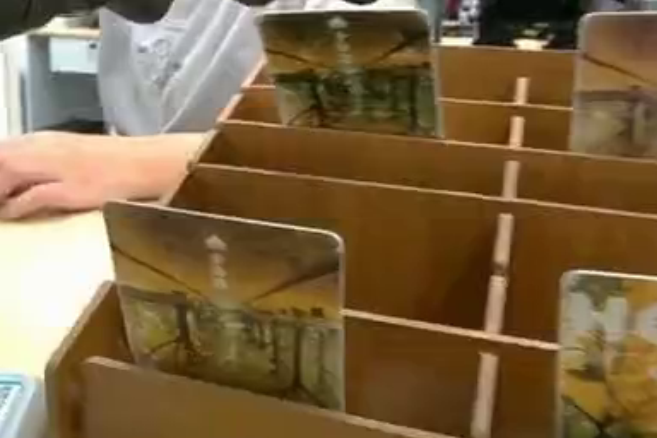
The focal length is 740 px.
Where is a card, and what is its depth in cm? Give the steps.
Location: (231, 283)
Opposite edges: (119, 288), (342, 322)
Size in the image = √((342 − 119)² + (322 − 288)²) = 226 px
True size ≈ 5.4 cm
Distance from the camera = focal length × true size / size in the image = 740 × 5.4 / 226 = 17.7 cm
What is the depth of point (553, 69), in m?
0.28
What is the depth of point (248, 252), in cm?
15.9
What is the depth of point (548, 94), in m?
0.28
